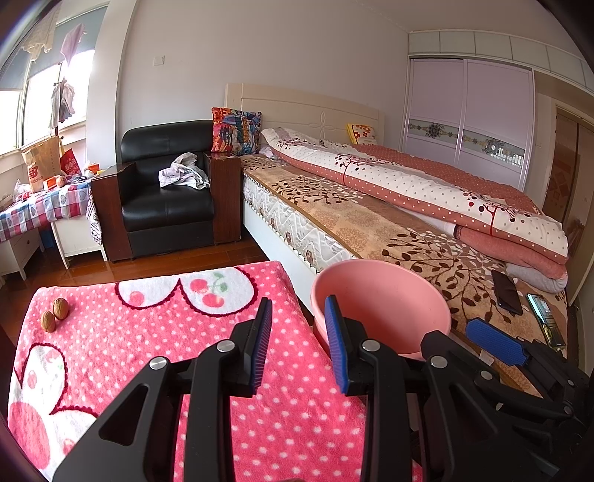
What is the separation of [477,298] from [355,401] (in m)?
0.334

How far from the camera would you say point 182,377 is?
0.063 meters

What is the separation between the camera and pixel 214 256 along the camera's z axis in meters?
1.303

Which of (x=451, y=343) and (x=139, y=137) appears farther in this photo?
(x=139, y=137)

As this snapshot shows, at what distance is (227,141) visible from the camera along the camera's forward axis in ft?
4.900

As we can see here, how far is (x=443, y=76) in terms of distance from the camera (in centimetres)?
181.2

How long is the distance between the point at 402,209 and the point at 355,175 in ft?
0.803

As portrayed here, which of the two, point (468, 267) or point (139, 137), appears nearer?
point (468, 267)

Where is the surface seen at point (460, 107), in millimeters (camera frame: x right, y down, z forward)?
(1915, -1610, 1797)

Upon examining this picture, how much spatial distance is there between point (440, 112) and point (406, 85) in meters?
0.643

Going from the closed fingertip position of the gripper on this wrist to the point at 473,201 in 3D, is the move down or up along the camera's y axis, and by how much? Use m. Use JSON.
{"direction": "up", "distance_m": 0.152}

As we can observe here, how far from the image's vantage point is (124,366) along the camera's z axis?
19.4 cm

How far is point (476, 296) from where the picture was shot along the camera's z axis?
0.346 metres

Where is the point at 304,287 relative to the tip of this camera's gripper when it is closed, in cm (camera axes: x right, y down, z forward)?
(2.8, 13.1, 73.1)

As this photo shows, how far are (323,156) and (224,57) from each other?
54.80 inches

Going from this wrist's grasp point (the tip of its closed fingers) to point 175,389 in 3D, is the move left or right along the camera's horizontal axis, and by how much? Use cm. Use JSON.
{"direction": "left", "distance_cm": 4.3}

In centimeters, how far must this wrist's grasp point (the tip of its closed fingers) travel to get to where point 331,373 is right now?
15.7

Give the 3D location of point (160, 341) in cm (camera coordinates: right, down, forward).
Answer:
(-18.4, 13.0, 24.5)

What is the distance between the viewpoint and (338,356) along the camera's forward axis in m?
0.079

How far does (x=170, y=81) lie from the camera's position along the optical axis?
126.7 centimetres

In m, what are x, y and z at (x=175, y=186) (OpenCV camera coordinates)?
(-0.761, -0.361, 1.243)

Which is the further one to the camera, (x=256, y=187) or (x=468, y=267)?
(x=256, y=187)

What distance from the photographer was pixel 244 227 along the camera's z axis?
149.0 cm

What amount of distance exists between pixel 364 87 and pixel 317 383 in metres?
2.762

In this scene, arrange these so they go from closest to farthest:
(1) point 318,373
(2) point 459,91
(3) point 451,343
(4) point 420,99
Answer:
1. (3) point 451,343
2. (1) point 318,373
3. (2) point 459,91
4. (4) point 420,99

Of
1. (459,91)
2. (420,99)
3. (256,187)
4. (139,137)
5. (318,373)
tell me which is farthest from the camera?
(420,99)

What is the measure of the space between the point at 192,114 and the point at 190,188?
801mm
